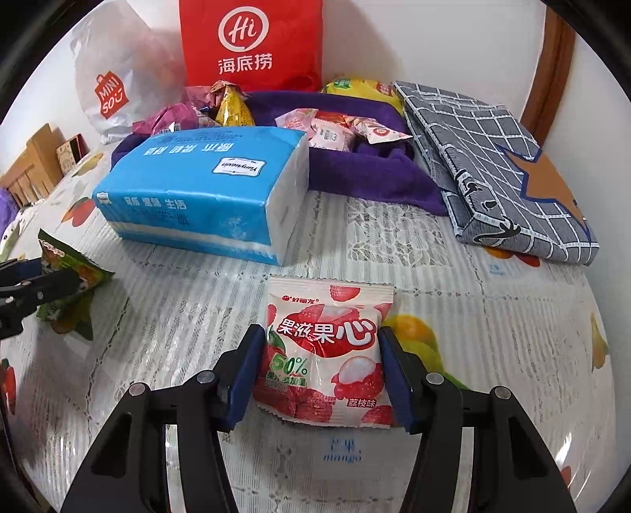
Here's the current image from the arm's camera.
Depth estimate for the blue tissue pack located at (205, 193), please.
0.107 m
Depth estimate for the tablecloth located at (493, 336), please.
0.125 m
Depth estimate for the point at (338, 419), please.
0.089 m
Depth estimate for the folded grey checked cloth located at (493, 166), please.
0.220 m
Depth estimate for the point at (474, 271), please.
0.154 m
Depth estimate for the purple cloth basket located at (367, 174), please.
0.177 m
